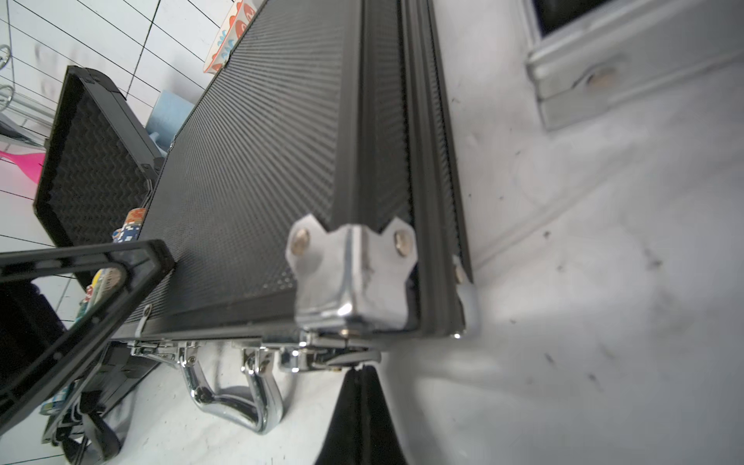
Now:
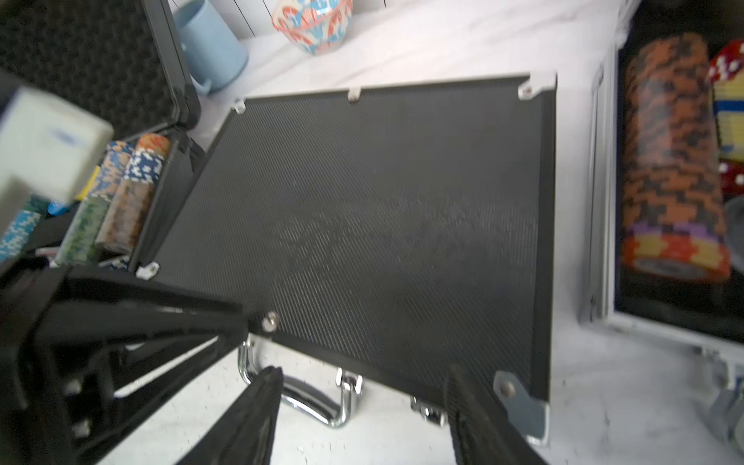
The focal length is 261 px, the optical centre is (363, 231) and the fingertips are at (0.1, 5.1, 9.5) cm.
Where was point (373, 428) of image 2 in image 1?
[310, 421]
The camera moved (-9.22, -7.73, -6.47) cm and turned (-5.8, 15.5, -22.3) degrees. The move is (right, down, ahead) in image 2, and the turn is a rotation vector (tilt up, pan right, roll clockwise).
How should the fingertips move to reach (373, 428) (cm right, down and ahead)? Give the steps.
In image 1: (310, 421)
Lens distortion: small
With the camera's turn undone = (310, 421) rotated by (5.8, -15.5, 22.3) degrees = (167, 356)
Shift in x = 167 - 373 = -206 px
Pixels from centre = 167 - 363 = -196 px
Depth = (focal length × move right - pixels from centre × move ahead) / shift = (261 × (-9.22) - (-196) × (-6.47)) / (-206) = (-2406.42 - 1268.12) / (-206) = -3674.54 / (-206) = 17.8 cm
Right of the camera ≈ 0.7 cm
Down from the camera ≈ 12.5 cm
From the fingertips = (right, down, depth) - fingertips = (0.7, 12.5, 17.8) - (0.1, 5.1, 9.5) = (0.6, 7.4, 8.3) cm
If I closed now, would that point be between the fingertips? no
